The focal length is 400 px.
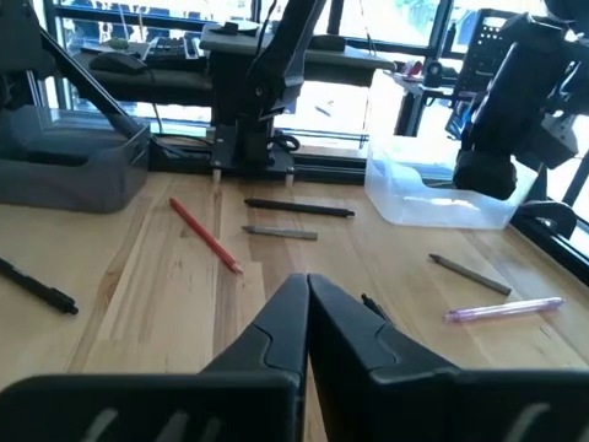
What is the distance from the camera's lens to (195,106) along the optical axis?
0.907m

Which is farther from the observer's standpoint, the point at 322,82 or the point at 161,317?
the point at 322,82

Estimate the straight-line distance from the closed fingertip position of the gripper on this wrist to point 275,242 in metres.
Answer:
0.342

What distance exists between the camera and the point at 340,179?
62.9cm

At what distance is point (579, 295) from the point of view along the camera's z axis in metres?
0.445

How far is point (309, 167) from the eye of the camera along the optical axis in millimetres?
623

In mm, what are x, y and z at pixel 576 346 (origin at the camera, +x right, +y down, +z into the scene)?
(252, 113, 367)

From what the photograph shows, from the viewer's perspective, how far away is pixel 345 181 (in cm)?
63.1

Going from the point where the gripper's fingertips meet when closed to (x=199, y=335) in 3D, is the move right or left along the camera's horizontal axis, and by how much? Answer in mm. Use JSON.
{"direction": "left", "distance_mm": 80}

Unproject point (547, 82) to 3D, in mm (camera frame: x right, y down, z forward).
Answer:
(244, -133, 394)

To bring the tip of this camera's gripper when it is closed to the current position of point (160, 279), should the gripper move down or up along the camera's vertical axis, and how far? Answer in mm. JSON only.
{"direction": "down", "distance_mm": 36}

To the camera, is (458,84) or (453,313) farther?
(458,84)

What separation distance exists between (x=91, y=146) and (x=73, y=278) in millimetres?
260

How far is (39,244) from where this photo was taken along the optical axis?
1.249ft

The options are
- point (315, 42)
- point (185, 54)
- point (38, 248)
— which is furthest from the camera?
point (315, 42)

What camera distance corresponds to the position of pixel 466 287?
42.4cm

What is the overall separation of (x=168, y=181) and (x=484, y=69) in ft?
6.899

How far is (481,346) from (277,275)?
0.626 feet

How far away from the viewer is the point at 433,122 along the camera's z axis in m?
3.582

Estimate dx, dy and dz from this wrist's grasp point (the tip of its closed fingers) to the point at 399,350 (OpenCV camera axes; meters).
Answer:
(0.013, 0.002, -0.044)

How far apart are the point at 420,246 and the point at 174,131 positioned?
0.467 m

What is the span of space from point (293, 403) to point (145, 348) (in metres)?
0.289

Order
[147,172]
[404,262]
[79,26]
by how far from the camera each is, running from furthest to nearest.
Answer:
[79,26] > [147,172] > [404,262]

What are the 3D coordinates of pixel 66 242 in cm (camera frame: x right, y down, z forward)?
(-23.4, 2.2, 39.2)

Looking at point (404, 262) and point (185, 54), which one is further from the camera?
point (185, 54)

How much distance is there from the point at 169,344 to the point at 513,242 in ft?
1.493

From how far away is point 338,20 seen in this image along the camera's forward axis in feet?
4.312
